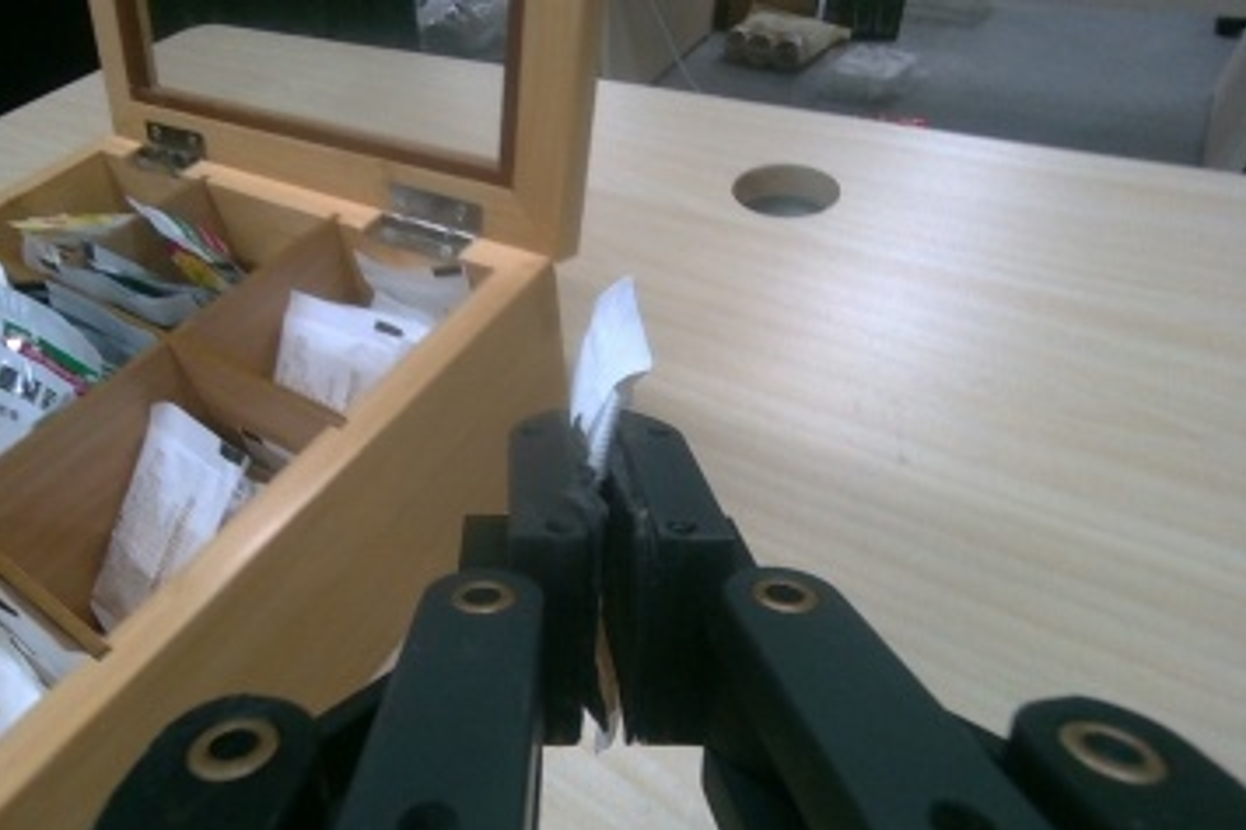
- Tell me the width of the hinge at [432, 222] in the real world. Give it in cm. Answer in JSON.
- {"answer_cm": 1.9}
